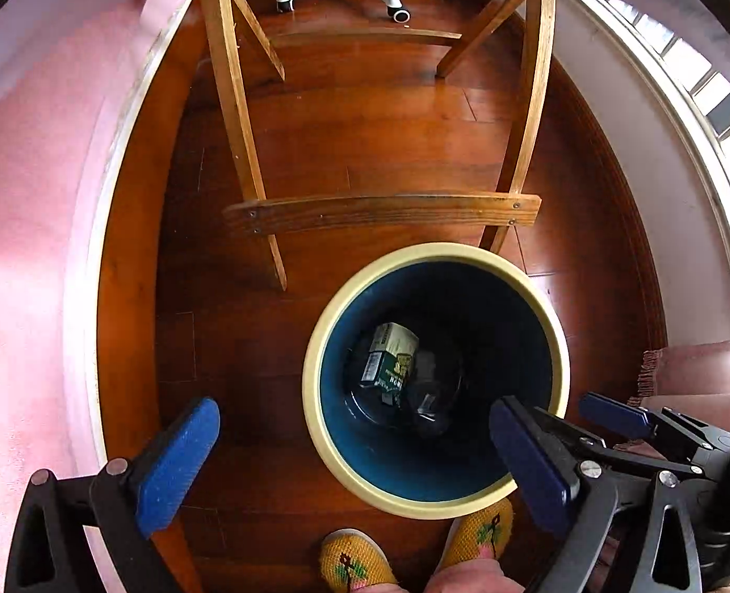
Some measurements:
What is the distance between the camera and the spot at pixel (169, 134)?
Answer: 383 millimetres
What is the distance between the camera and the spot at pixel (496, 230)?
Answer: 433 millimetres
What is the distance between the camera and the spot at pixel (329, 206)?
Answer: 374 millimetres
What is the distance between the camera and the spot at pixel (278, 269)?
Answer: 469 millimetres
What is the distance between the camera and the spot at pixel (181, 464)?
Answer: 72 millimetres
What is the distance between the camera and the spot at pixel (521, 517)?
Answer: 440 millimetres
